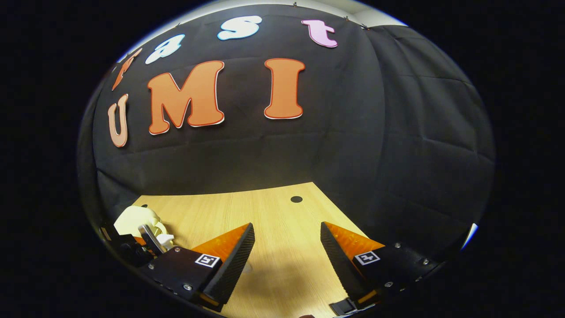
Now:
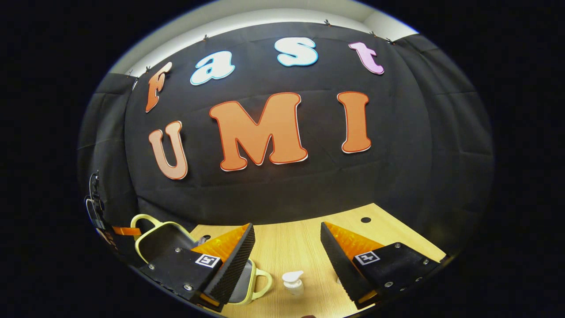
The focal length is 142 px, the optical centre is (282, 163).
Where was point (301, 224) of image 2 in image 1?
[228, 196]
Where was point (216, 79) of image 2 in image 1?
[163, 57]
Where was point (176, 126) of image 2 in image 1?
[124, 98]
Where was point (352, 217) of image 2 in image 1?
[283, 195]
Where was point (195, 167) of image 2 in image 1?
[133, 133]
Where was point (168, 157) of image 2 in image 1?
[116, 127]
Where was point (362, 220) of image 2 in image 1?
[292, 199]
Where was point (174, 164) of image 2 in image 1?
[119, 132]
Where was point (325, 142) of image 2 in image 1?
[245, 107]
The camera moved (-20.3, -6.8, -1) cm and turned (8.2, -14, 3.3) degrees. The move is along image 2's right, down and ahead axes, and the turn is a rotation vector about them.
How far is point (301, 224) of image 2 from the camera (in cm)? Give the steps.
Same point in image 1: (228, 196)
Lens distortion: too large to triangulate
Depth ≈ 66.6 cm
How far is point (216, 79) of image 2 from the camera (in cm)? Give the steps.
Same point in image 1: (163, 57)
Lens distortion: too large to triangulate
Depth ≈ 45.4 cm
